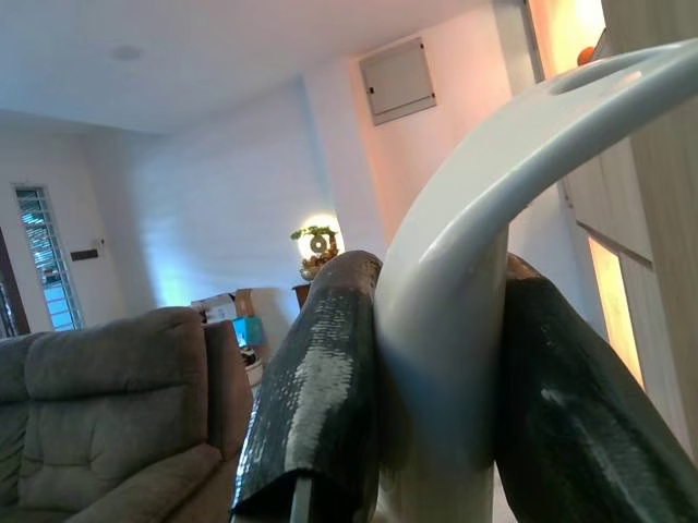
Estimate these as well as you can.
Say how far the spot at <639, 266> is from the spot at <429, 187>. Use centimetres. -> About 114 cm.
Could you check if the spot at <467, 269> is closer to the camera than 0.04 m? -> No.
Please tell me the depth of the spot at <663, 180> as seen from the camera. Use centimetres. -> About 81 cm.
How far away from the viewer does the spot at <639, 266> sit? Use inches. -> About 40 in.
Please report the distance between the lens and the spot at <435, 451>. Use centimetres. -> About 7 cm.
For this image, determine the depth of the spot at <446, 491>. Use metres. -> About 0.07 m.
